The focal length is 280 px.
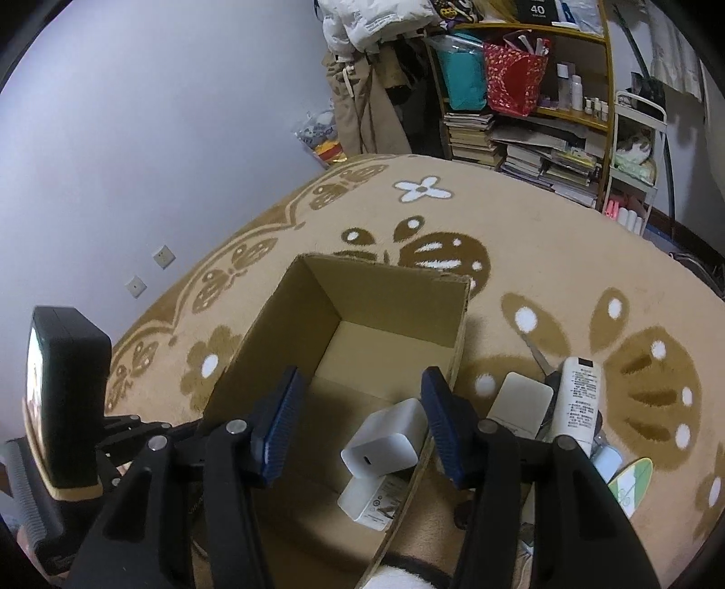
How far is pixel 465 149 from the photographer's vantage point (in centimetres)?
97.6

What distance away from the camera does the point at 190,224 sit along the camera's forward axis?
1.06 m

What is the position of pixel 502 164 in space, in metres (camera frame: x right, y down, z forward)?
(0.577, -0.560, 0.937)

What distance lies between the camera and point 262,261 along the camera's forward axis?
1.446 ft

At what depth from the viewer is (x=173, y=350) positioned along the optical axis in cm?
37.4

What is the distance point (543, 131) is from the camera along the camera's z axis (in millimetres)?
742

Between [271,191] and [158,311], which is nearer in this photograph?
[158,311]

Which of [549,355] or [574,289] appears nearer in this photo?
[549,355]

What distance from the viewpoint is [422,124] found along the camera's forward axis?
3.550 ft

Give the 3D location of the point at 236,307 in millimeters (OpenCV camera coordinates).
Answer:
(-187, 9, 388)

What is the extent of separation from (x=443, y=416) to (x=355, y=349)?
20.8 cm

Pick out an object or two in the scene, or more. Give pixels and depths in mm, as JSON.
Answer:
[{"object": "white flat block", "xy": [521, 403], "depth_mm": 196}, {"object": "white bottle", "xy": [578, 399], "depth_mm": 162}]

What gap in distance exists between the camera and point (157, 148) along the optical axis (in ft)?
2.63

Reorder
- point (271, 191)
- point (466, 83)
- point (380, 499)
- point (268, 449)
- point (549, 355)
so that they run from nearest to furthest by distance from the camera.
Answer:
1. point (268, 449)
2. point (380, 499)
3. point (549, 355)
4. point (466, 83)
5. point (271, 191)

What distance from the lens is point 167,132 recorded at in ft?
2.60

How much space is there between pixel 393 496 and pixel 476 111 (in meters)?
1.18

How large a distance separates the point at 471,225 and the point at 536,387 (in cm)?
23.6

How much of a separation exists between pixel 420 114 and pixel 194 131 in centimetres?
100.4
